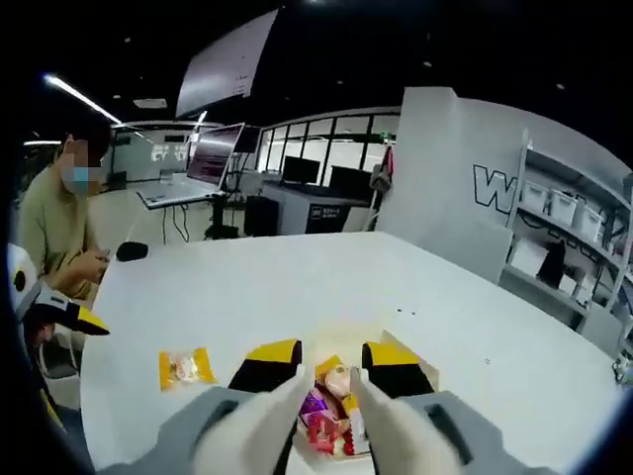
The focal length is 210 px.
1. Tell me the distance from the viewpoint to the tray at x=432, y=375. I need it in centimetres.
22.2 cm
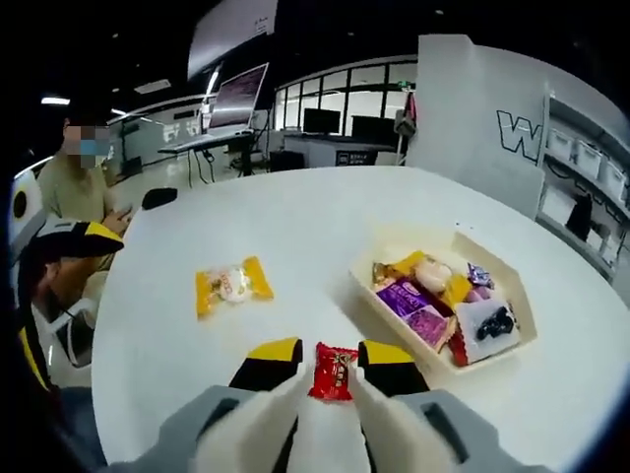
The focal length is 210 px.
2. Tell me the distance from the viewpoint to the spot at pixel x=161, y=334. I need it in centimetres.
12.7 cm
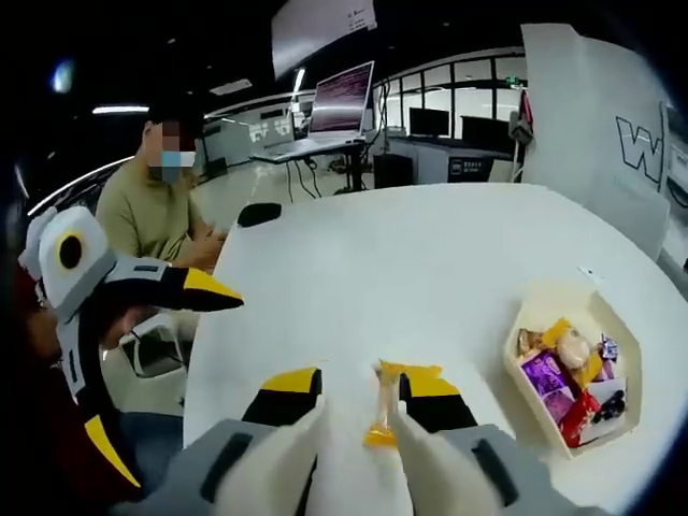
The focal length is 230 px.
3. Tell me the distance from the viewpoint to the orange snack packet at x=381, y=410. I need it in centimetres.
14.6 cm
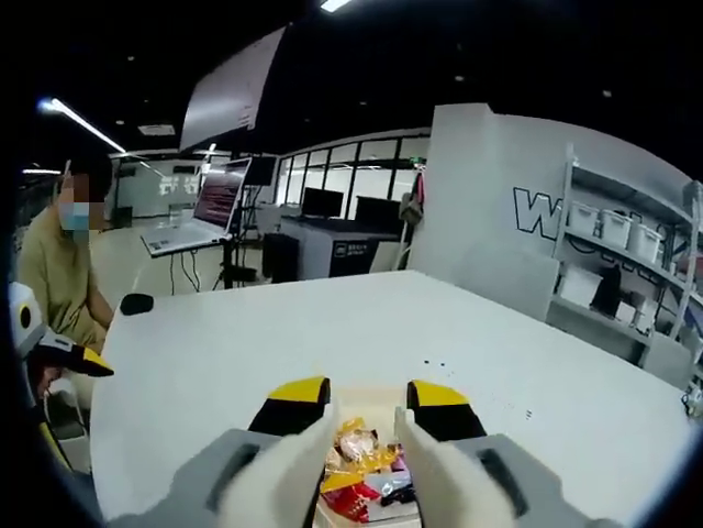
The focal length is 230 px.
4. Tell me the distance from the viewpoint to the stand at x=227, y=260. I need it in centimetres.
76.3 cm
